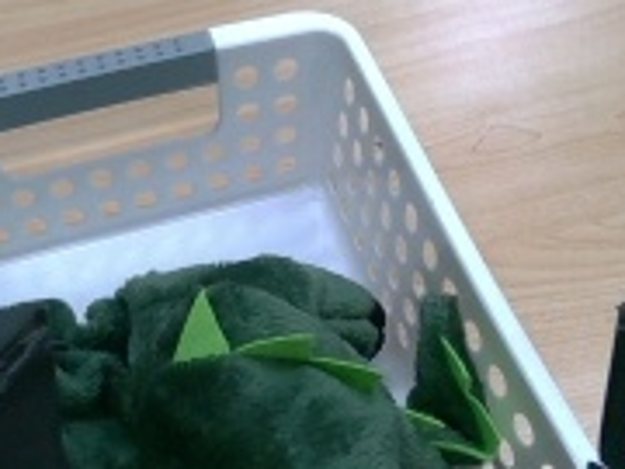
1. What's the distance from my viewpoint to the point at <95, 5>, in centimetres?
approximately 38.0 cm
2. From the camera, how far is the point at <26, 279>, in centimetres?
approximately 27.7 cm
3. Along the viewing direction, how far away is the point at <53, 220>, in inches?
approximately 10.8 in
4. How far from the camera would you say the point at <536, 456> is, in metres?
approximately 0.185 m
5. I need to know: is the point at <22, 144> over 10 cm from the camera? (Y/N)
Y
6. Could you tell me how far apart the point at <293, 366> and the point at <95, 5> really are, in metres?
approximately 0.271 m
